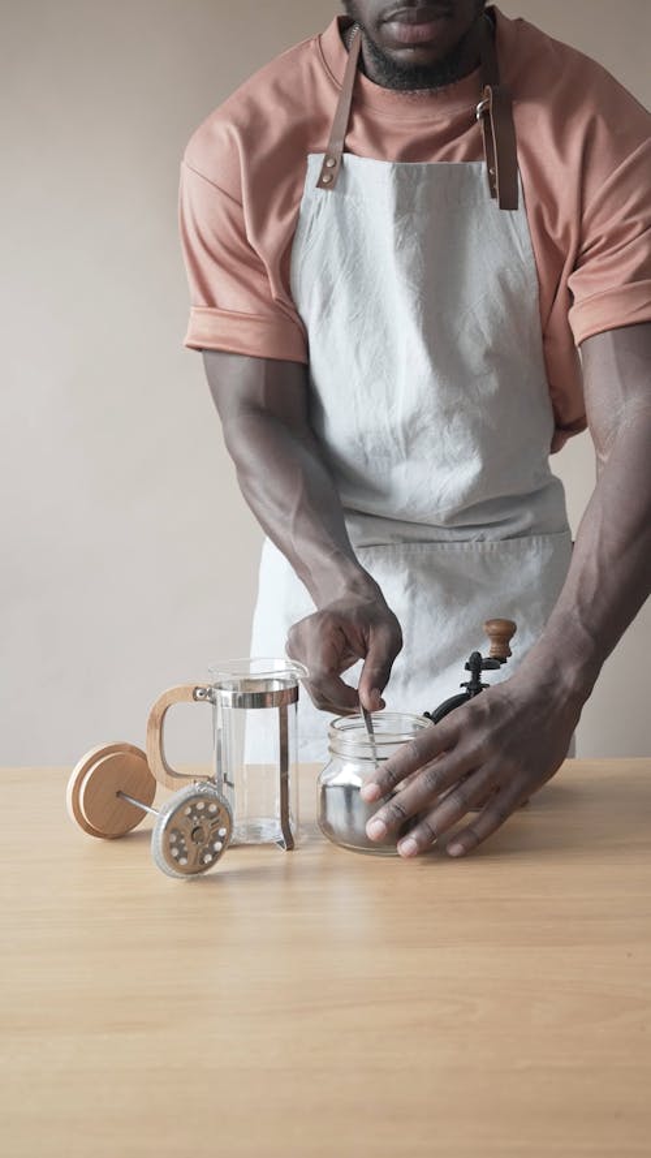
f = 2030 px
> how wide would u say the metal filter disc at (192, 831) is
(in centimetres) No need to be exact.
8
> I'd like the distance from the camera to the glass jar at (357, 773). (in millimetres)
1693
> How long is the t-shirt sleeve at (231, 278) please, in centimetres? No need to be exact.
24
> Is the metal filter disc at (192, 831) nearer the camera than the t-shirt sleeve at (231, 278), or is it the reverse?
metal filter disc
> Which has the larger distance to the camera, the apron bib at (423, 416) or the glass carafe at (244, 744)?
apron bib
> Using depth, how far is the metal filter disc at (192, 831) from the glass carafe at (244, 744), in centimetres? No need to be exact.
13
